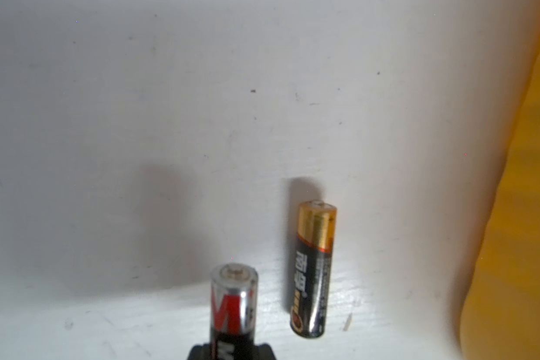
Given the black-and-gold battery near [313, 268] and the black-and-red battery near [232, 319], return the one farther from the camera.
The black-and-gold battery
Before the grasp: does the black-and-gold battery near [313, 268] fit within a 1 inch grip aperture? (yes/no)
Yes
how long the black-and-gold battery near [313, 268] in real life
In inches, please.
Approx. 1.9 inches
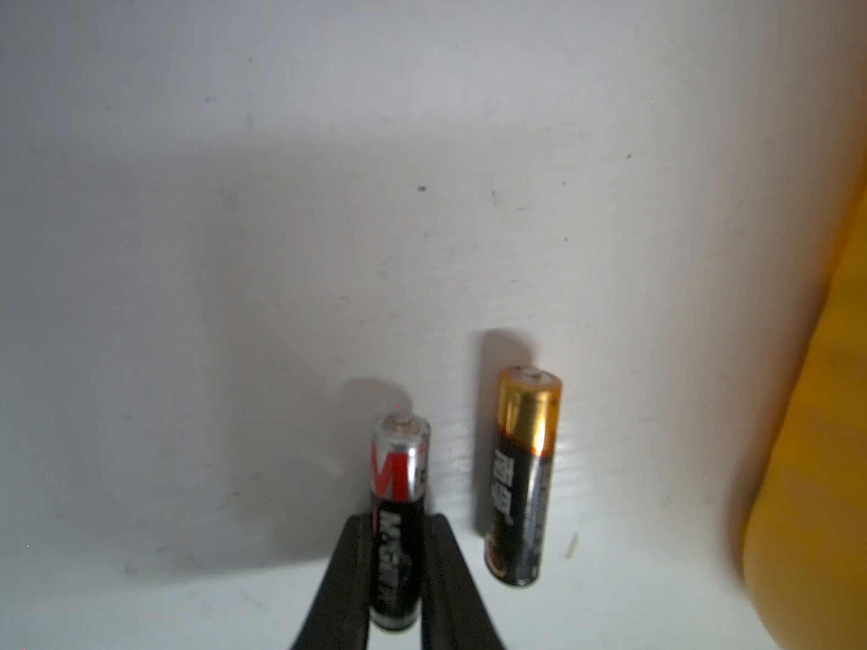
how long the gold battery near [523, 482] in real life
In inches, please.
Approx. 2.0 inches
